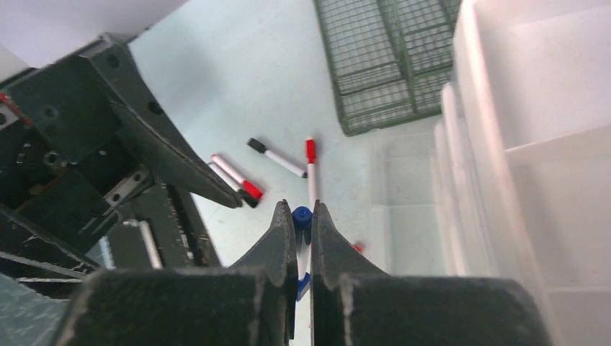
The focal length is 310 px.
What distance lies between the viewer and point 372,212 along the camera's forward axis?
37.7cm

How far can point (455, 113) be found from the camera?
0.247 m

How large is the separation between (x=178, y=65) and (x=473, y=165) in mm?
526

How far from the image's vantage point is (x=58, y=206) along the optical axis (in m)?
0.179

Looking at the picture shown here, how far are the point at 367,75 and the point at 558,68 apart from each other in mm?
288

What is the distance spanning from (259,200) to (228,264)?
92 mm

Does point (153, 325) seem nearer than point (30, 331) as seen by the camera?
Yes

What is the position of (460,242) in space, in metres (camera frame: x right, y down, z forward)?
(0.134, 0.061, 0.273)

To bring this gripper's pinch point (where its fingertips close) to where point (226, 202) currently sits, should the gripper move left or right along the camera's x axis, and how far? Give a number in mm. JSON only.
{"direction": "left", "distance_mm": 53}

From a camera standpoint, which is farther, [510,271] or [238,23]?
[238,23]

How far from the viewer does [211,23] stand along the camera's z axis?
1.882 ft

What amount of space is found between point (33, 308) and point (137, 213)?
20.8 centimetres

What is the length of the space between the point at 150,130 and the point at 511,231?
0.201 metres

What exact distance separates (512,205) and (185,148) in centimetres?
18.1

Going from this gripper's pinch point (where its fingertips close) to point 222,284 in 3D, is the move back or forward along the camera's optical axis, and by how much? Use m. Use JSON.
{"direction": "back", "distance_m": 0.116}

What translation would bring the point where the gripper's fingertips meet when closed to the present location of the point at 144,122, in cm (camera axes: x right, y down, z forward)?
(-9.7, -4.8, 3.7)

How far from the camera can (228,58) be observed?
532 millimetres

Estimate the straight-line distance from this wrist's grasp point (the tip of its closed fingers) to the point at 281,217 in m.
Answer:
0.030

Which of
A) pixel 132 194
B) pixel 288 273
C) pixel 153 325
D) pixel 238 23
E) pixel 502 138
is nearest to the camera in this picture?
pixel 153 325

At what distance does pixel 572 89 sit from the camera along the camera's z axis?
6.50 inches

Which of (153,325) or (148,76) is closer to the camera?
(153,325)

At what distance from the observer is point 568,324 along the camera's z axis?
0.393 feet

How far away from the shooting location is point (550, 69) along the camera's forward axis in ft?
0.562

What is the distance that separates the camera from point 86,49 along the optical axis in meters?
0.178

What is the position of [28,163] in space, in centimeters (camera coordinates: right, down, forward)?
(-15.7, -0.6, 17.2)

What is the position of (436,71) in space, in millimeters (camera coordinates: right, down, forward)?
(173, -136, 414)

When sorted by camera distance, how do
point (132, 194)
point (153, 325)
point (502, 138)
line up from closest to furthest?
1. point (153, 325)
2. point (502, 138)
3. point (132, 194)
